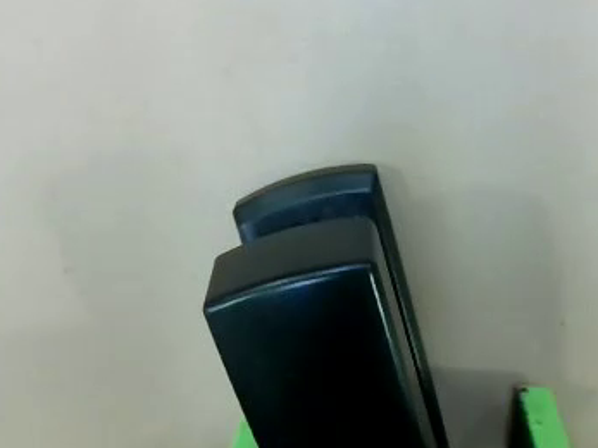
Input: What's the depth of the spot at (407,379) in this frame? Report lengths in inches.
Output: 3.5 inches
Input: Which one is more distant from the lens: the spot at (419,68) or the black stapler seen at (321,395)?
Output: the spot at (419,68)
Input: What's the distance from my viewpoint to the spot at (69,197)? Report lengths in inches.
Output: 5.7 inches
Input: Estimate how far from the lens the spot at (23,367) is. Report lengths in inches.
Output: 6.1 inches
Input: From where this photo was taken, how far away is the spot at (348,12)? Report lengths in inches.
Output: 5.1 inches
Input: Need depth of the spot at (109,209) from the camera. Report lengths in inches.
Output: 5.7 inches
Input: Estimate the camera's range to the spot at (47,149). Report lengths in inches.
Output: 5.7 inches
Input: Length of the straight line joining the spot at (348,12) and the black stapler seen at (321,395)? Report lengths in inches.
Output: 3.2 inches
